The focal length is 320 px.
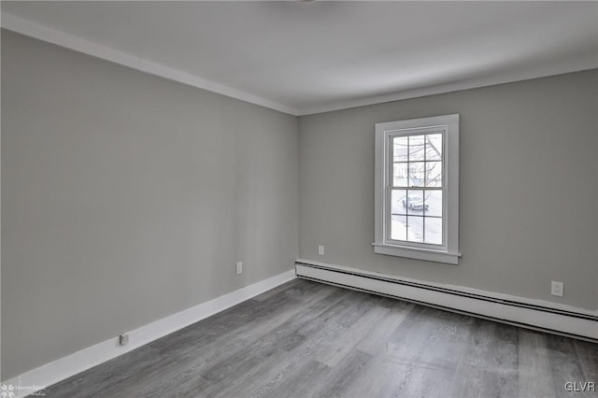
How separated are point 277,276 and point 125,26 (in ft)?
10.4

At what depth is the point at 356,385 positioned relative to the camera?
2.18 metres

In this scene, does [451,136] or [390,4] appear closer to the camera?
[390,4]

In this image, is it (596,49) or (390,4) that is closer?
(390,4)

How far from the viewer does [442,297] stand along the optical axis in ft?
11.4

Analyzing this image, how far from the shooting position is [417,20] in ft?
6.81

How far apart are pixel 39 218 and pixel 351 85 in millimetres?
2979

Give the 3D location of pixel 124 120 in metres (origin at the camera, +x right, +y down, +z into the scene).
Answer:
(-1.43, -0.65, 2.62)

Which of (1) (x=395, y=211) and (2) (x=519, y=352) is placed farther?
(1) (x=395, y=211)

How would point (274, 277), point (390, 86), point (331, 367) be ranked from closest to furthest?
point (331, 367)
point (390, 86)
point (274, 277)

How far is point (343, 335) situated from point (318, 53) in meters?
2.45

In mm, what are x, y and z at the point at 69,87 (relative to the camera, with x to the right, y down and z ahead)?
(-1642, -799, 2289)

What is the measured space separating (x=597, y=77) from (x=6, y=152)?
176 inches

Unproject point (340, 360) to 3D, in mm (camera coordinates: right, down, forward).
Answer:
(324, 1255, 2490)

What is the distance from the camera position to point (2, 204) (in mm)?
1996

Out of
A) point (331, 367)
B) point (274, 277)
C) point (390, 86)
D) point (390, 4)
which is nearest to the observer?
point (390, 4)

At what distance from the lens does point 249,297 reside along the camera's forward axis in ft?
12.5

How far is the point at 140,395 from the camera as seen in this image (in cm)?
207

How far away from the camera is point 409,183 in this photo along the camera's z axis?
3.75 metres

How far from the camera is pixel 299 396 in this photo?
6.77 ft

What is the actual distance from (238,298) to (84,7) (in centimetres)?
294

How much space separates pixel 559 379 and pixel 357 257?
2237 mm

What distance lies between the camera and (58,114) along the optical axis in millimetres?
2232
